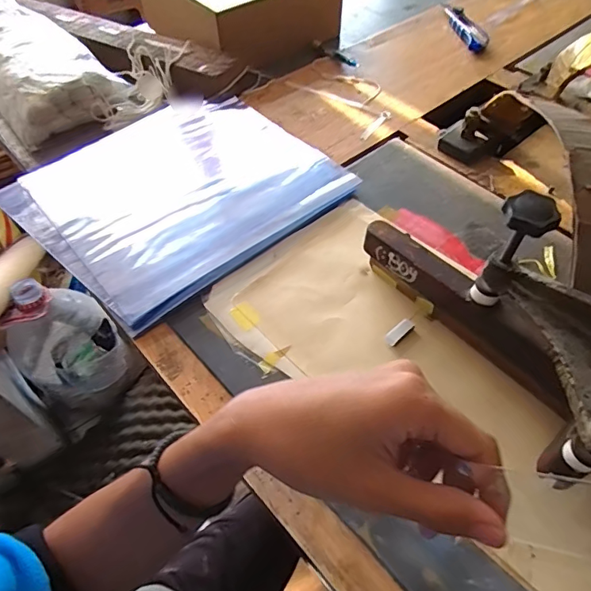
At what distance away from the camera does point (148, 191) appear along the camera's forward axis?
734 mm

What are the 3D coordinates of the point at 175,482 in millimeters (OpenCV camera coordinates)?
(-67, 104, 251)

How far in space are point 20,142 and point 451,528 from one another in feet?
2.40

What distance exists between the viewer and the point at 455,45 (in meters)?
0.81

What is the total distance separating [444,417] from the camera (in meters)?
0.19

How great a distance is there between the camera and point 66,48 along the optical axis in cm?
67.8

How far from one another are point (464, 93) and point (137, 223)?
56.2 cm

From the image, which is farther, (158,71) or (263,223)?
(158,71)

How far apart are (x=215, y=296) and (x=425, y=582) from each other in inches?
11.96

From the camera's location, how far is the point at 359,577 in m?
0.31

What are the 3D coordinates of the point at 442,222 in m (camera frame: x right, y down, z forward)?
(0.175, -0.086, 0.534)

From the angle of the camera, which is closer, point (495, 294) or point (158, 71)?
point (495, 294)

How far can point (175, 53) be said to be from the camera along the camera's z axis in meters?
0.71

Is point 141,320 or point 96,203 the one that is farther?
point 96,203

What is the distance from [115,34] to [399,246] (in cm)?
67.1

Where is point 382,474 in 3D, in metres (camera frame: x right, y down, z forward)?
(0.039, 0.080, 0.198)

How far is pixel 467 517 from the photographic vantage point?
187 mm

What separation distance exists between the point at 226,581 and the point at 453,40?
0.93m

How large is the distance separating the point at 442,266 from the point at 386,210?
0.16 m

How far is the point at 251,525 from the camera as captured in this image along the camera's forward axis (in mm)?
580

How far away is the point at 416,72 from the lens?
746 millimetres

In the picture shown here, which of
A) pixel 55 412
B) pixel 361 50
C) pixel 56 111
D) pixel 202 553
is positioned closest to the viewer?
pixel 202 553

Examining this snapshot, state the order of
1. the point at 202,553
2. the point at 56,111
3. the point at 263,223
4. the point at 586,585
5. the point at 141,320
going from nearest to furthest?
the point at 586,585 → the point at 141,320 → the point at 263,223 → the point at 202,553 → the point at 56,111
